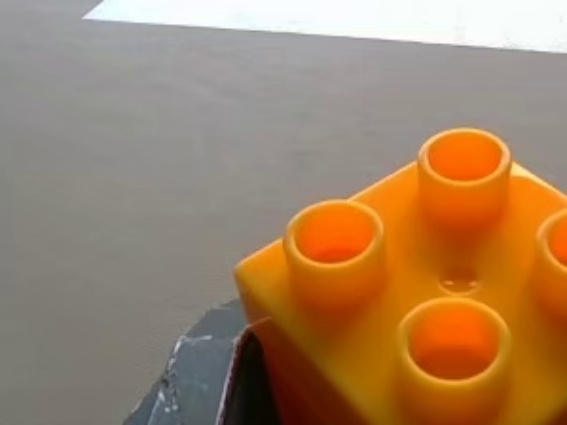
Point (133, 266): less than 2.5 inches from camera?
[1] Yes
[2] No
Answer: [2] No
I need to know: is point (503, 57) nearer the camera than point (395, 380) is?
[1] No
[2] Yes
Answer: [1] No
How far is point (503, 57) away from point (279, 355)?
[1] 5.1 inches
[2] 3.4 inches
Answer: [1] 5.1 inches
